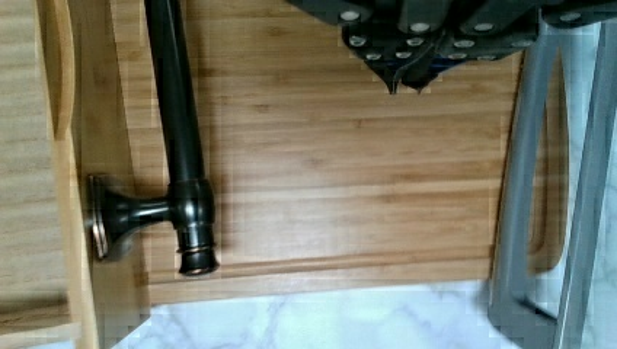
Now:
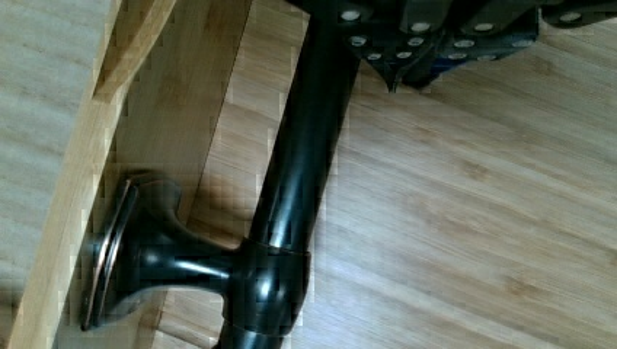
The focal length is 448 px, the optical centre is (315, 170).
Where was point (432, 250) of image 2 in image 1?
[258, 164]
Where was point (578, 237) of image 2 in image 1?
[335, 121]
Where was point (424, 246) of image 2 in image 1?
[252, 164]
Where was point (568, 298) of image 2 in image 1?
[344, 157]
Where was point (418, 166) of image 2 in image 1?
[229, 119]
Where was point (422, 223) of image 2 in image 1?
[245, 151]
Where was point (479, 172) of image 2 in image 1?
[265, 107]
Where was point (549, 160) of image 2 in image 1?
[302, 84]
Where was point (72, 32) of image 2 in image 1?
out of view
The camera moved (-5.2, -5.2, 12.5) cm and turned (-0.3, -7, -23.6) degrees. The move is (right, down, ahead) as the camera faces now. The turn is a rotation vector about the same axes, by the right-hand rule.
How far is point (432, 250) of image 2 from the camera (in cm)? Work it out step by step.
Match in image 1: (258, 164)
Lens distortion: small
Without the rotation = (258, 164) rotated by (0.3, 7, 23.6) degrees = (319, 151)
Disparity in x = 319 - 432 = -113 px
Pixels from centre = 319 - 315 = 4 px
Depth = (focal length × move right - pixels from centre × move ahead) / disparity = (448 × (-5.2) - 4 × 12.5) / (-113) = (-2329.6 - 50) / (-113) = -2379.6 / (-113) = 21.1 cm
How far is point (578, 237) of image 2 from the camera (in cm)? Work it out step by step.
Match in image 1: (335, 121)
Lens distortion: small
Without the rotation = (335, 121) rotated by (0.3, 7, 23.6) degrees = (408, 141)
Disparity in x = 408 - 578 = -170 px
Pixels from centre = 408 - 315 = 93 px
Depth = (focal length × move right - pixels from centre × move ahead) / disparity = (448 × (-5.2) - 93 × 12.5) / (-170) = (-2329.6 - 1162.5) / (-170) = -3492.1 / (-170) = 20.5 cm
